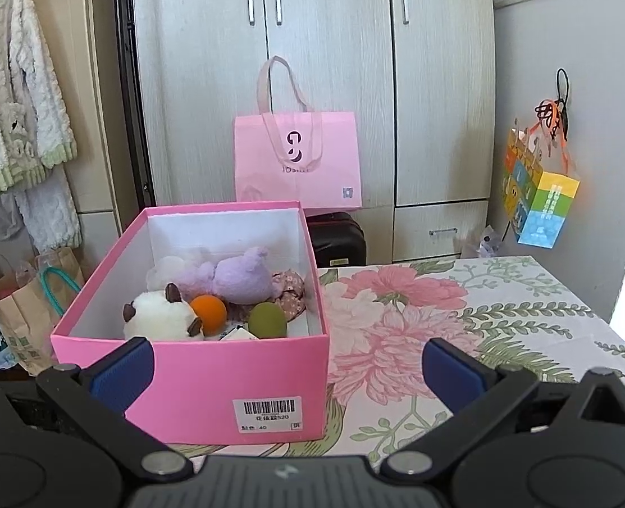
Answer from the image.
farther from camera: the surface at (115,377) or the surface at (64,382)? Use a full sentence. Seen from the camera, of the surface at (115,377) and the surface at (64,382) the further one is the surface at (115,377).
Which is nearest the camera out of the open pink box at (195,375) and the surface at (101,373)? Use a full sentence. In the comparison between the open pink box at (195,375) and the surface at (101,373), the closer to the camera is the surface at (101,373).
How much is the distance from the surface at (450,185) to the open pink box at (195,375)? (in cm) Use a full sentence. From the surface at (450,185) to the open pink box at (195,375) it is 116.1 cm.
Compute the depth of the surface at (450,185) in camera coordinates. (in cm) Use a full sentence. From the lens, the surface at (450,185) is about 126.8 cm away.
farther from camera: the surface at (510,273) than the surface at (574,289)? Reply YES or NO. NO
